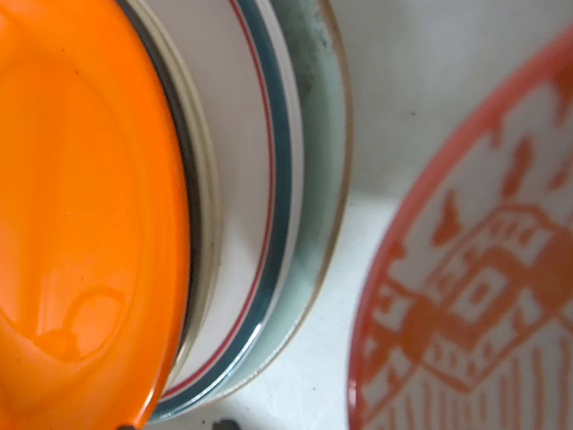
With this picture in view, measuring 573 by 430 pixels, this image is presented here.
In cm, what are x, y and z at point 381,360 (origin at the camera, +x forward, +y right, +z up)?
(7.0, 1.3, -2.0)

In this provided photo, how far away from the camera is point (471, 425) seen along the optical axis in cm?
8.5

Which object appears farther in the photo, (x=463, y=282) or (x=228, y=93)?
(x=228, y=93)

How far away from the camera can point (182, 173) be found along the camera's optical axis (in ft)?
0.302

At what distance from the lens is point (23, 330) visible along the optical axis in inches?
5.64

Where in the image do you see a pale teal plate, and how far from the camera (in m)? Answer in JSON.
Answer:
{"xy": [311, 45], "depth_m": 0.114}

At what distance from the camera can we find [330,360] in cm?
14.9

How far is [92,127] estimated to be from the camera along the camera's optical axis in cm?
12.3

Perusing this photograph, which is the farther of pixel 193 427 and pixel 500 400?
pixel 193 427

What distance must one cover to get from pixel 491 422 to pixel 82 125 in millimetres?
122

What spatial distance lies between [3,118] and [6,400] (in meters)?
0.097

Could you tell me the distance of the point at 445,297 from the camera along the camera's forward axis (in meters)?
0.073

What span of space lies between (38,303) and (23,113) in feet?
0.215

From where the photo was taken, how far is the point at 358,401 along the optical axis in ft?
0.229

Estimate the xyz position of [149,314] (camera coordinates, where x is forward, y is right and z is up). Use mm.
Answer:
(106, -36, -24)

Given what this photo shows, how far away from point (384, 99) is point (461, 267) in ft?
0.226

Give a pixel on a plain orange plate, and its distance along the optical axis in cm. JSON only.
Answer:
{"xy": [43, 209], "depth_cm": 13.6}

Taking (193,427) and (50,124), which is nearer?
(50,124)

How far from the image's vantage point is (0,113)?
13.2 cm

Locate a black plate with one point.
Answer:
(187, 143)
